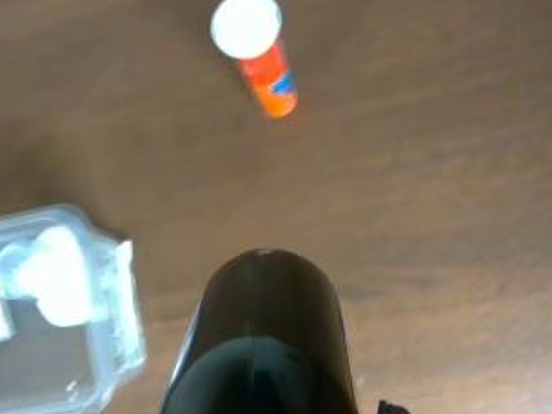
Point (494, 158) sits 43.6 centimeters from the camera.
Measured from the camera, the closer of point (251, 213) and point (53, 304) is point (53, 304).
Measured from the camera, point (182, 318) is 44.8 centimeters away.
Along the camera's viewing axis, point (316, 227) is 44.6 centimeters out.
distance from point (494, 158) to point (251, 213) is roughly 18.1 centimeters
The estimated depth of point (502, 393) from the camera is 41.6 centimeters.
